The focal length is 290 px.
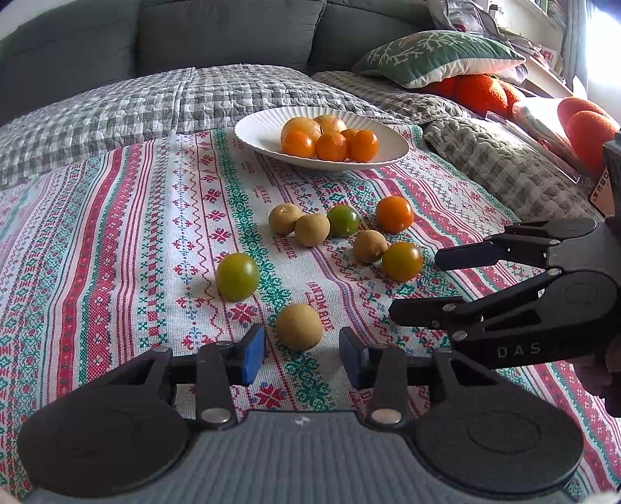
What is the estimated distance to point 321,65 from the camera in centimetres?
77.5

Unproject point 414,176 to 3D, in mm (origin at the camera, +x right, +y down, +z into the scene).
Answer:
(142, -113, 335)

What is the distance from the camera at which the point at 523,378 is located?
0.474 ft

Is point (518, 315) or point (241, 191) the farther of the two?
point (241, 191)

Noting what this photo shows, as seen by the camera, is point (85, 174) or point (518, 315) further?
point (85, 174)

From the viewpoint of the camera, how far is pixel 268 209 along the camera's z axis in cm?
25.5

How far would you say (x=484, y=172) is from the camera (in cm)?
35.5

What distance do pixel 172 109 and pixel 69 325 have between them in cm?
34.1

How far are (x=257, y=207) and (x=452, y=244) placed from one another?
0.593ft

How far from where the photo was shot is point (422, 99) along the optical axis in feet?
1.491

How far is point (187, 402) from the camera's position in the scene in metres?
0.124

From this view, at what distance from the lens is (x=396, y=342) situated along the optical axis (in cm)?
16.8

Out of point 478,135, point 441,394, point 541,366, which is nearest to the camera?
point 441,394

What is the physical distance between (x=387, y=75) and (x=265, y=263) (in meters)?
0.605

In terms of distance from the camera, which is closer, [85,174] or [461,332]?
[461,332]

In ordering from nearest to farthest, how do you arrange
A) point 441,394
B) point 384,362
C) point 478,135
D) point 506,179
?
point 441,394
point 384,362
point 506,179
point 478,135

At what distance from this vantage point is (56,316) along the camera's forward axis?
14.6cm

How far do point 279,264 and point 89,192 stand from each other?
23.9 centimetres

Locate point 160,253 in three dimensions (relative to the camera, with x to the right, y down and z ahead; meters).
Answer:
(-0.104, -0.009, 0.194)

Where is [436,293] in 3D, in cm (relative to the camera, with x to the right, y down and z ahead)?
(10.1, 2.1, 19.9)

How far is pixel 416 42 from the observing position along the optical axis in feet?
1.575

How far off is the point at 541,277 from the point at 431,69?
57.4cm

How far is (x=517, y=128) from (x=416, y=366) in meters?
0.601
